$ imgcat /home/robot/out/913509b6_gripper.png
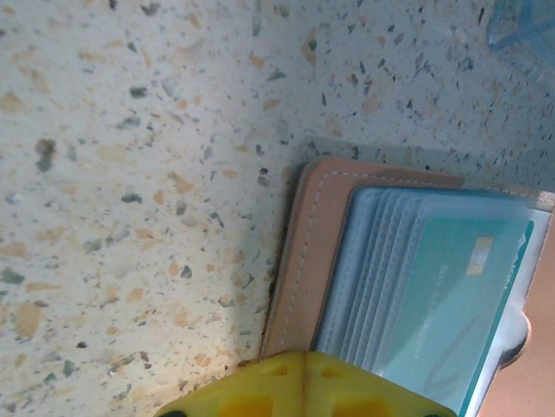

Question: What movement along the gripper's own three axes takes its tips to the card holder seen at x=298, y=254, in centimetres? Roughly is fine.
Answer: left: 0cm, up: 3cm, forward: 0cm

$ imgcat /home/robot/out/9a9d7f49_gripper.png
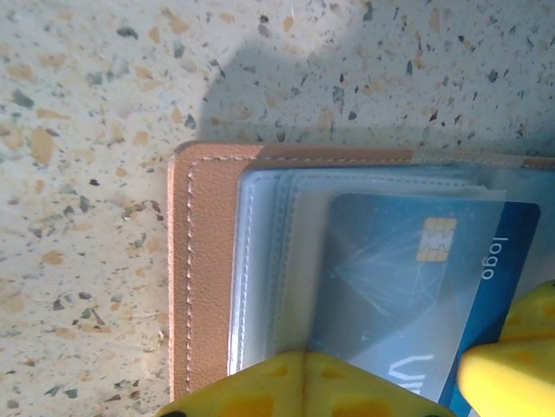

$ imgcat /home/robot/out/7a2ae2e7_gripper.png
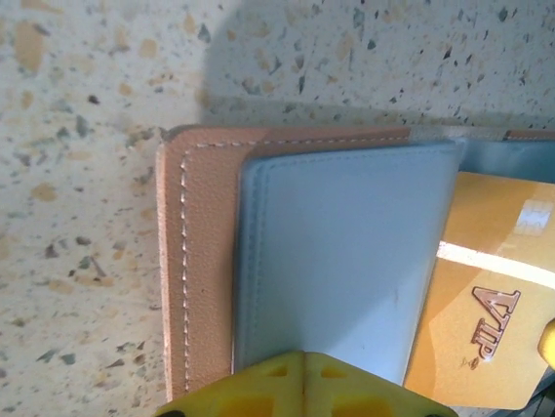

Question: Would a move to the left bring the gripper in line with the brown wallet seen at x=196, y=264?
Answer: yes

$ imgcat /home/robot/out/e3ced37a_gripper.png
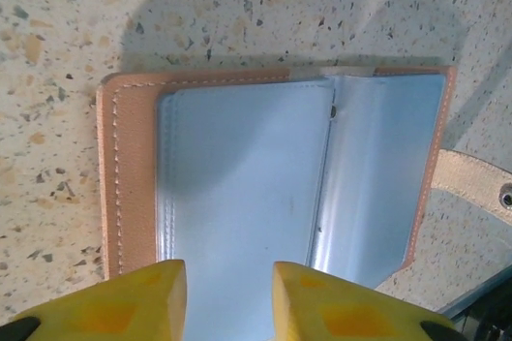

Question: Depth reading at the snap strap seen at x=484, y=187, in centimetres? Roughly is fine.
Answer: 17cm

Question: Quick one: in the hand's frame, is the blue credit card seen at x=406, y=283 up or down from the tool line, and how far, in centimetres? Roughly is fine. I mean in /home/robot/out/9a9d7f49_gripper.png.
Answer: up: 2cm

